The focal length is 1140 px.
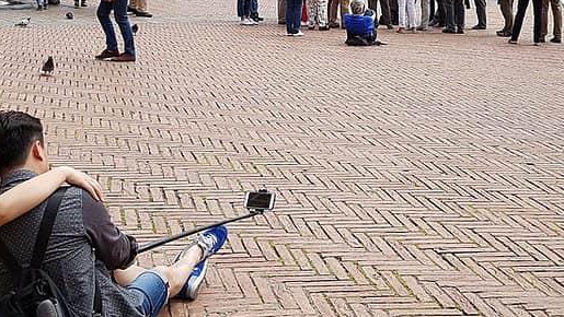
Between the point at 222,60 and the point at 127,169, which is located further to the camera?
the point at 222,60

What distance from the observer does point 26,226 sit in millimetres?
4398

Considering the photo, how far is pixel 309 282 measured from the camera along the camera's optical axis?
19.8 ft

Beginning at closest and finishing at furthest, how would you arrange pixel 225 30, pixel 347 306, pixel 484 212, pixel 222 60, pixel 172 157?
1. pixel 347 306
2. pixel 484 212
3. pixel 172 157
4. pixel 222 60
5. pixel 225 30

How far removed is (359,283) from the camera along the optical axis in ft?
19.8

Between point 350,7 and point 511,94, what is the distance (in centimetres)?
453

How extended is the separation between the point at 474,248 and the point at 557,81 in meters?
7.32

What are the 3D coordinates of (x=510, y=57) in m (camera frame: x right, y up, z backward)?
(3.17, 1.40, -15.57)

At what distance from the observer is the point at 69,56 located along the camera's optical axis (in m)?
14.2

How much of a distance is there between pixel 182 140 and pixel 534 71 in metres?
6.33

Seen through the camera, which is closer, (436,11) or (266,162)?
(266,162)

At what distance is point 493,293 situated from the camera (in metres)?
5.92

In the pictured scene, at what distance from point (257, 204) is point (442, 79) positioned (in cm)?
733

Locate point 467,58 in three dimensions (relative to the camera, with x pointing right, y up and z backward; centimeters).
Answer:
(251, 136, -1529)

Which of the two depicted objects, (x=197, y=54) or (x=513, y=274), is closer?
(x=513, y=274)

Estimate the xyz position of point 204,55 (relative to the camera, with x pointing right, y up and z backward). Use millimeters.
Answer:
(-1011, 1354, -14977)

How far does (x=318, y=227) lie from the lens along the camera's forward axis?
7073 mm

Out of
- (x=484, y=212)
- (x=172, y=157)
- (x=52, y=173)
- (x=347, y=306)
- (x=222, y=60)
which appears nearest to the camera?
(x=52, y=173)

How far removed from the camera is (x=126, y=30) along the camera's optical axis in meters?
13.6

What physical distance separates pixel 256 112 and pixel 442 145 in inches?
82.9

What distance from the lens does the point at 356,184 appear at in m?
8.19

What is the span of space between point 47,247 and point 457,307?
224cm

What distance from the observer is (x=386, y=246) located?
6.70 metres
